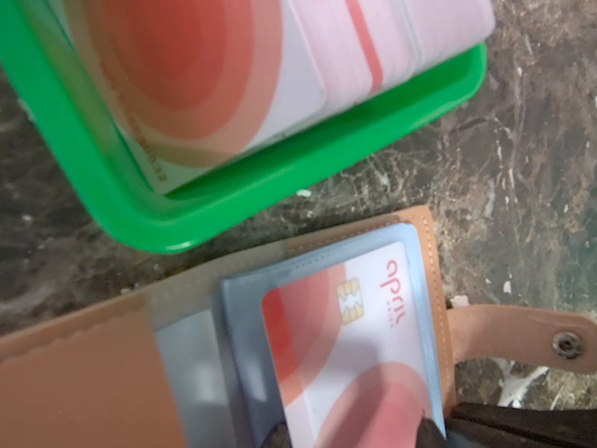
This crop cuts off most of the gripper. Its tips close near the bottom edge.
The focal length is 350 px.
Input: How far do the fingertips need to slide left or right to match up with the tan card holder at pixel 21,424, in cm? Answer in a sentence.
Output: The horizontal offset in the image from the tool tip to the tan card holder at pixel 21,424 is 7.5 cm left.
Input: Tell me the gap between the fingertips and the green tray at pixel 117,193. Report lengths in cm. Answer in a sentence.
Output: The distance from the fingertips to the green tray at pixel 117,193 is 7.9 cm.
